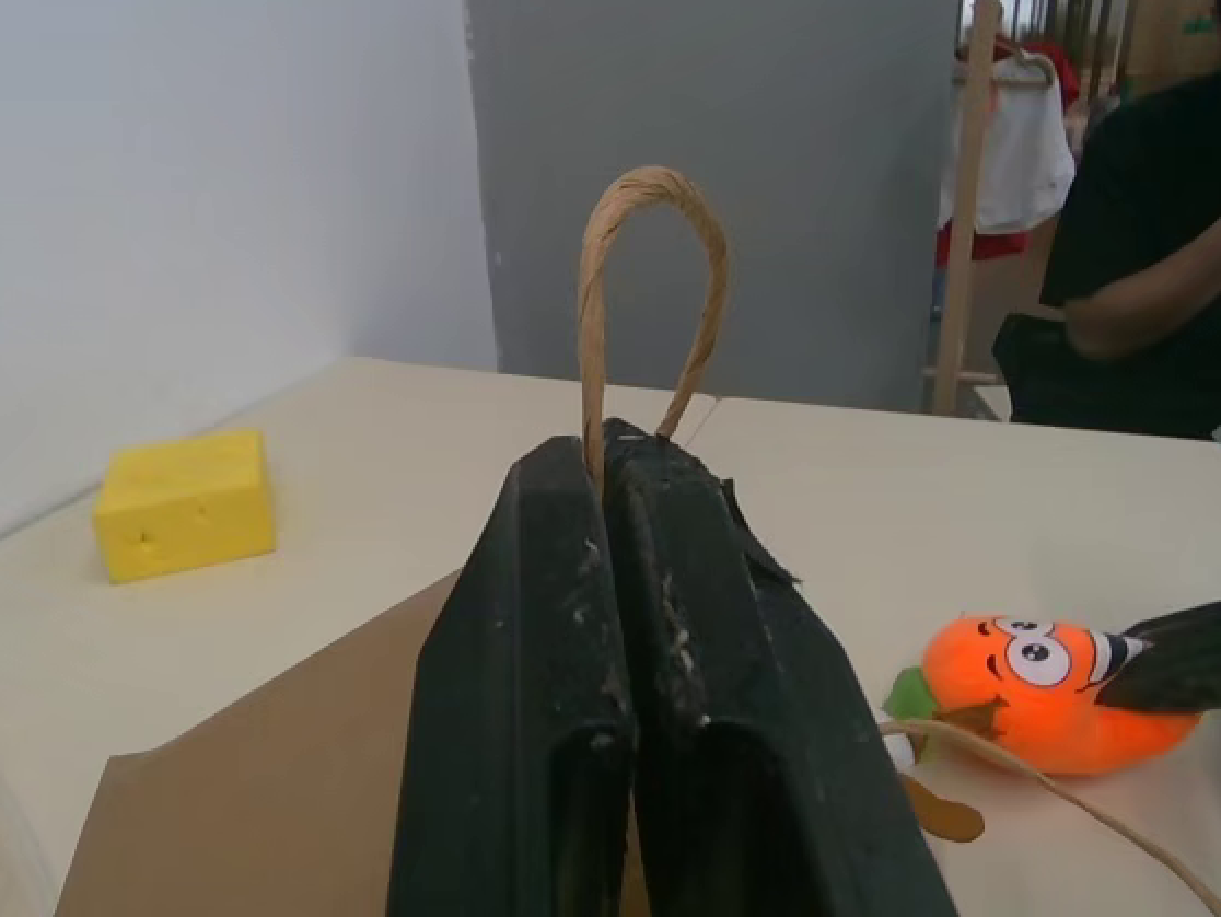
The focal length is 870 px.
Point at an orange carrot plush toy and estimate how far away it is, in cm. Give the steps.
Position in the image: (1082, 699)
Edge pixels: (1074, 626), (1084, 774)
Apparent size = √((1084 - 1074)² + (774 - 626)²) = 148 px
Physical size ≈ 5.2 cm
Distance = focal length · physical size / apparent size = 870 · 5.2 / 148 = 30.6 cm
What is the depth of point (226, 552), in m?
0.521
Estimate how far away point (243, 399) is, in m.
0.763
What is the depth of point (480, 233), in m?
1.056
